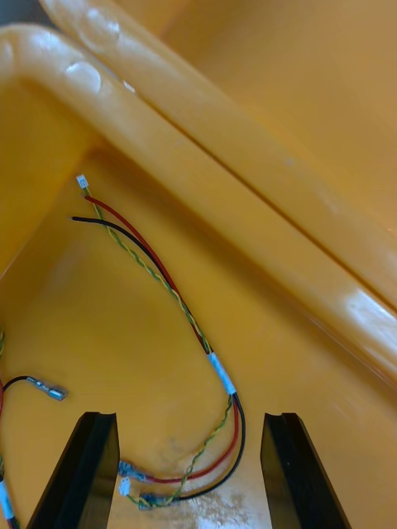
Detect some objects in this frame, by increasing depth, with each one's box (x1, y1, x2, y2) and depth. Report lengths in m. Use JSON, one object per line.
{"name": "yellow plastic bin", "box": [0, 0, 397, 528], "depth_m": 0.162}
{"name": "wire harness", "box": [72, 178, 246, 510], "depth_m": 0.179}

